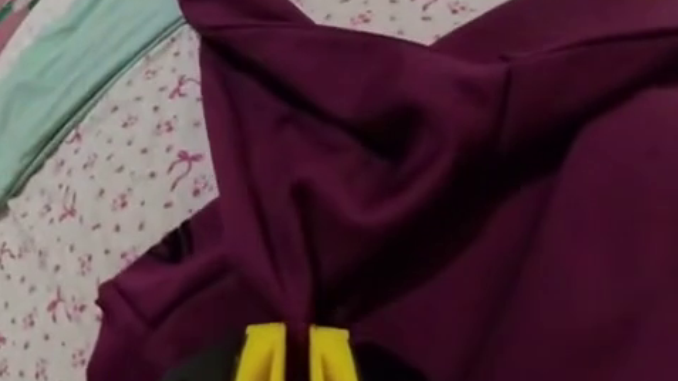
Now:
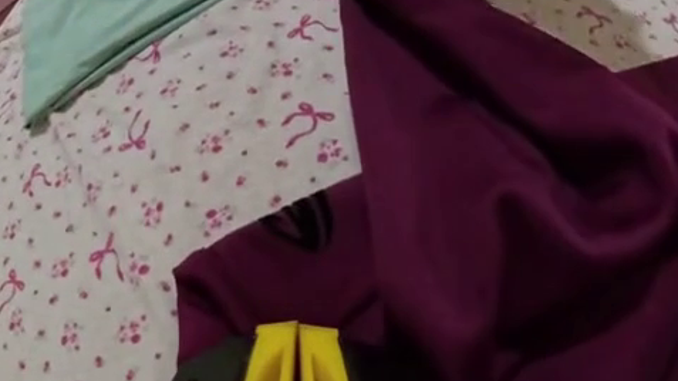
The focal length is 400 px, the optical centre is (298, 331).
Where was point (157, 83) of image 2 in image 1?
[80, 160]
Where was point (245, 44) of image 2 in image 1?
[138, 113]
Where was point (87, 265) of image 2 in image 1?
[46, 314]
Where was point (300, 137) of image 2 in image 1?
[180, 179]
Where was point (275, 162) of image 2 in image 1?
[163, 205]
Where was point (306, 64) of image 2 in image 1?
[182, 118]
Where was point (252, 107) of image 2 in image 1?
[145, 164]
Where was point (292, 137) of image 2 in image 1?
[174, 181]
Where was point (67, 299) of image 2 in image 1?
[35, 343]
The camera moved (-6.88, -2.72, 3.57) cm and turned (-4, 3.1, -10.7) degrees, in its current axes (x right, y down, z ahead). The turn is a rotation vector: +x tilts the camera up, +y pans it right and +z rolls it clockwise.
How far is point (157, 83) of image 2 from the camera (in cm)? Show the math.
In image 1: (80, 160)
Lens distortion: too large to triangulate
Estimated depth ≈ 22.5 cm
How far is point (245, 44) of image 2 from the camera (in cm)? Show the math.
In image 1: (138, 113)
Lens distortion: too large to triangulate
Estimated depth ≈ 21.5 cm
